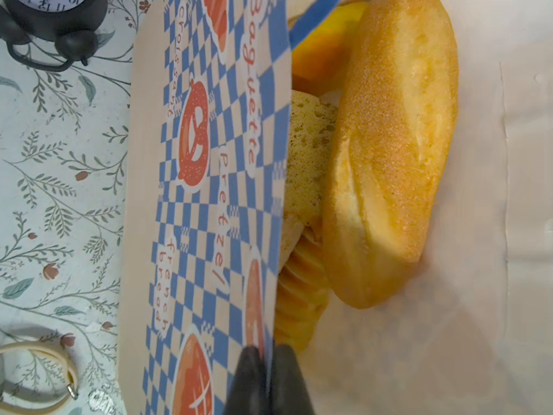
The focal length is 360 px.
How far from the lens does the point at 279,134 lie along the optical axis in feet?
0.285

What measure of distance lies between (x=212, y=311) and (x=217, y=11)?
0.094m

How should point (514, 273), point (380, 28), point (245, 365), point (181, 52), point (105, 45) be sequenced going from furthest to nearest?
point (105, 45), point (514, 273), point (380, 28), point (181, 52), point (245, 365)

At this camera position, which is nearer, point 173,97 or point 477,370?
point 173,97

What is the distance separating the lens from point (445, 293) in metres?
0.232

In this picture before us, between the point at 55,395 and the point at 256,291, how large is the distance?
12.23 inches

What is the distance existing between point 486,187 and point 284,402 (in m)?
0.191

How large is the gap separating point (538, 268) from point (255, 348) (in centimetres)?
17.8

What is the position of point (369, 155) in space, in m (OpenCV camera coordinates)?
(0.049, -0.027, 0.195)

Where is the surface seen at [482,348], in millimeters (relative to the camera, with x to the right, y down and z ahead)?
(115, 72, 216)

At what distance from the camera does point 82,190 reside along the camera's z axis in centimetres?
32.5

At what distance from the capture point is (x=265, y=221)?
93mm

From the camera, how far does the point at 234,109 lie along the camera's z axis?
0.108m

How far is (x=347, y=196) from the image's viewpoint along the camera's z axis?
20.3 cm

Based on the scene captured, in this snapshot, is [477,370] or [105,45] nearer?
[477,370]

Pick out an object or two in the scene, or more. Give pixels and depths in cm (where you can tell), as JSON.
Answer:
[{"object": "long golden loaf", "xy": [394, 145], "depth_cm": 19.0}, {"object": "speckled slice", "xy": [310, 152]}, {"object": "ridged yellow roll", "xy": [301, 303]}]

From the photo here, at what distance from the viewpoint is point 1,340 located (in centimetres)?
30.5

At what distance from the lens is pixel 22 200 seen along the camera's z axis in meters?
0.310
